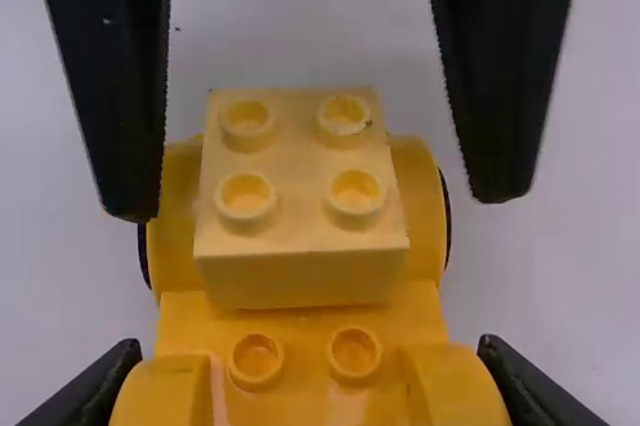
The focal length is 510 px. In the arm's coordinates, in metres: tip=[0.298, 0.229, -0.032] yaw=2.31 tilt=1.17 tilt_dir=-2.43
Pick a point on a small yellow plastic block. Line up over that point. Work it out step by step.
Small yellow plastic block: at (300, 220)
Going straight down, the gripper lands at: (313, 367)
Error right in the image ≈ -0.003 m
Error up in the image ≈ 0.011 m
Image right, in the arm's axes = (cos(yaw), sin(yaw)) = (cos(2.31), sin(2.31)) = (-0.674, 0.739)
Image up, in the arm's axes = (-sin(yaw), cos(yaw)) = (-0.739, -0.674)
Move = error right * image right + error up * image up = -0.003 * (-0.674, 0.739) + 0.011 * (-0.739, -0.674) = (-0.006, -0.010) m
Goal = tip + move = (0.298, 0.229) + (-0.006, -0.010) = (0.292, 0.219) m
Distance to move = sqrt((-0.006)^2 + (-0.010)^2) = 0.012 m
Lined up already (within 0.02 m)? 0.012 < 0.02, so yes
